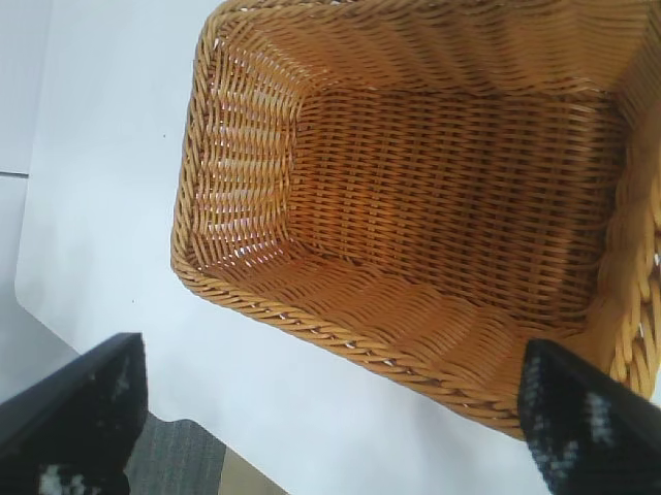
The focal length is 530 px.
From the surface at (440,47) to the surface at (313,95) it is 5.0 in.
As the crow flies, the surface at (131,27) to the surface at (197,329) is 12.4 in.
Between the surface at (131,27) and the surface at (440,47), the lens is nearest to the surface at (440,47).
From the surface at (427,151) to the surface at (310,202) it is 3.8 in.
